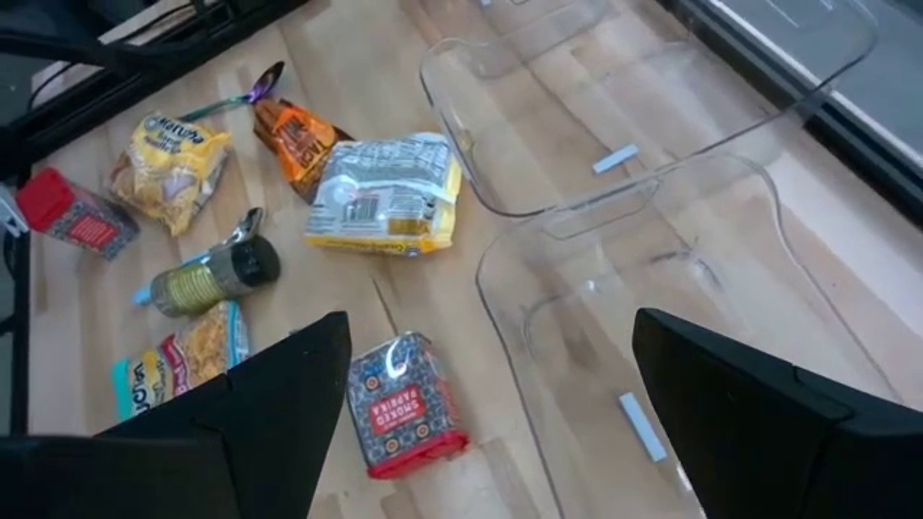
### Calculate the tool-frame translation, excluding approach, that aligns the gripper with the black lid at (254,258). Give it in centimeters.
18.8 cm left / 8.9 cm down.

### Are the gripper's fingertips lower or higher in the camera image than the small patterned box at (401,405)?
Higher.

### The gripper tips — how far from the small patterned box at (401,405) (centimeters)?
22.5 cm.

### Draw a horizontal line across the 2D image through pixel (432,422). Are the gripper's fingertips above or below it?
Above.

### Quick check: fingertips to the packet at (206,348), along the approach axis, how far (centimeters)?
22.8 cm.

